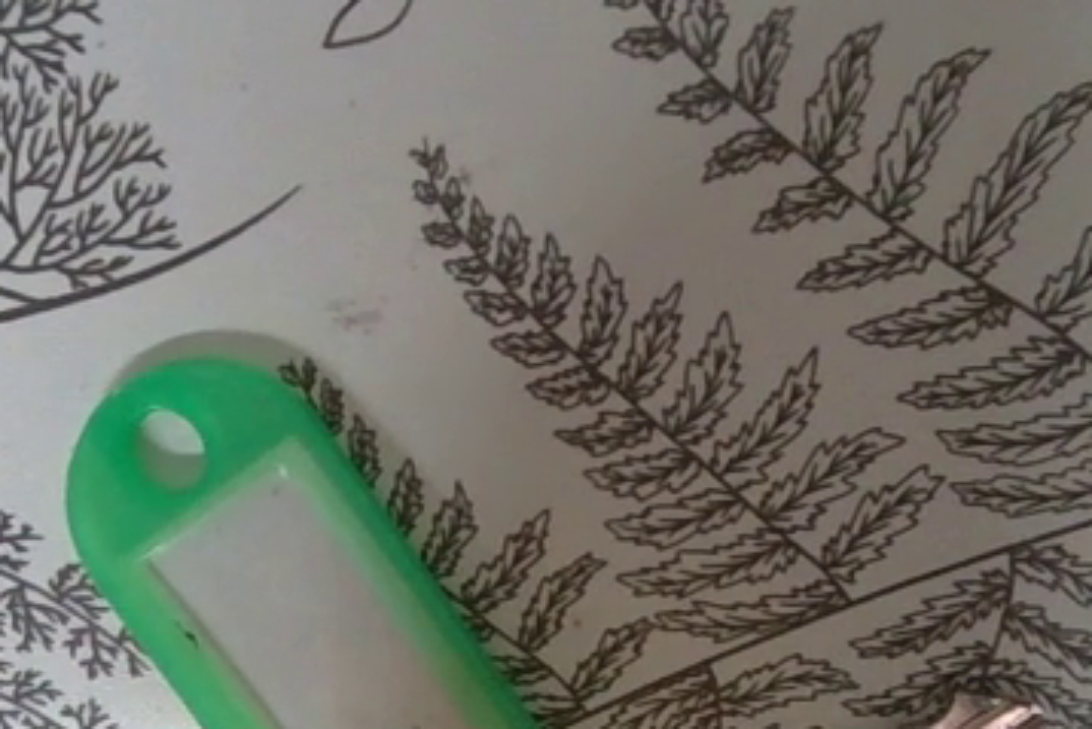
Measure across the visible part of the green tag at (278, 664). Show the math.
Real size ≈ 2.2 cm
Edge pixels: (199, 722), (419, 562)
Apparent size = √((419 - 199)² + (722 - 562)²) = 272 px
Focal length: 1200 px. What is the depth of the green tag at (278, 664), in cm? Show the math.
Distance = focal length · real size / apparent size = 1200 · 2.2 / 272 = 9.7 cm
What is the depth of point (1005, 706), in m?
0.089
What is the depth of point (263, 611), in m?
0.093
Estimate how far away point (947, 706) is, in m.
0.089
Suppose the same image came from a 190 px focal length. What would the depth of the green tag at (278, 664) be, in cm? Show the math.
Distance = focal length · real size / apparent size = 190 · 2.2 / 272 = 1.5 cm
